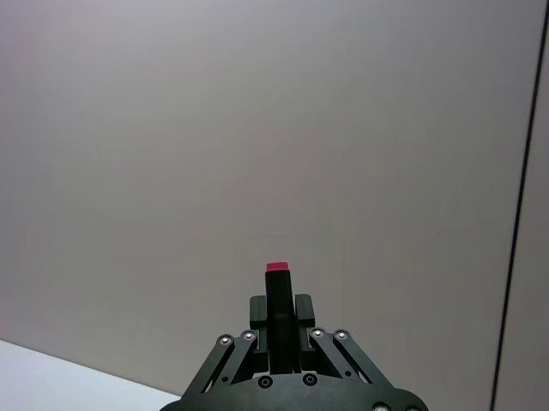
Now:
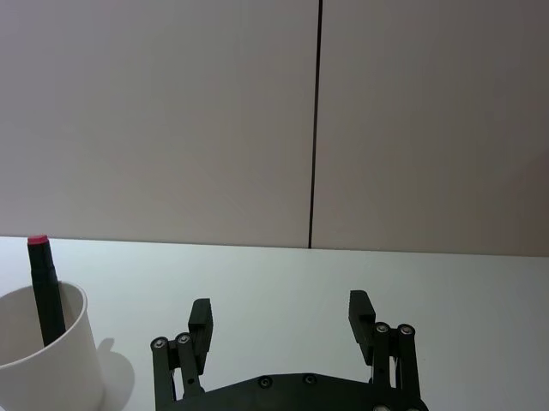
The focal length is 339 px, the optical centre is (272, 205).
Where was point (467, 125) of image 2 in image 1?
out of view
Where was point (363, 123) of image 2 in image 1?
[542, 298]
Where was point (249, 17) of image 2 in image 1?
[414, 180]
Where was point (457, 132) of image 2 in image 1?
out of view
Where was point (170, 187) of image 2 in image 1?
hidden
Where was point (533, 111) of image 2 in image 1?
out of view
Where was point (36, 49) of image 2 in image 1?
[201, 191]
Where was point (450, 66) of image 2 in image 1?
out of view
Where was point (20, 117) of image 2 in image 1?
[168, 246]
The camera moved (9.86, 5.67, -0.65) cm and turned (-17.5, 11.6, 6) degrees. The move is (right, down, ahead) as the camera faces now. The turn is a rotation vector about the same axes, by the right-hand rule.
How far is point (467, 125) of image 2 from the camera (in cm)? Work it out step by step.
In image 1: out of view, so can't triangulate
Depth ≈ 41.5 cm
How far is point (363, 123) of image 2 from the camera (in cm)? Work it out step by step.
In image 1: (542, 298)
Lens distortion: small
With the camera's turn undone = (542, 298) rotated by (17.5, -11.6, -6) degrees = (442, 166)
Parallax in x = 442 − 363 = 79 px
Pixels from centre = 442 − 272 = 170 px
Depth = (focal length × move right − pixels from centre × move ahead) / parallax = (339 × 9.86 − 170 × (-0.65)) / 79 = (3342.54 − (-110.5)) / 79 = 3453.04 / 79 = 43.7 cm
